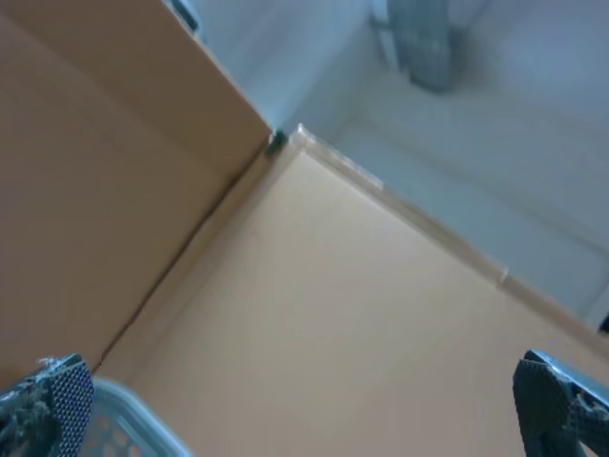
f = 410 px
Input: What distance separates the point at (18, 287) from the camera (cm)? Answer in a sentence.
Output: From the lens, the point at (18, 287) is about 59 cm away.
Input: Work out how far the point at (494, 60) is from the camera's viewpoint. (in cm) Answer in a sentence.
Output: From where the picture was taken, the point at (494, 60) is about 256 cm away.
Input: Range to the point at (259, 51) (cm)? Answer in a sentence.
Output: The z-distance from the camera to the point at (259, 51) is 246 cm.
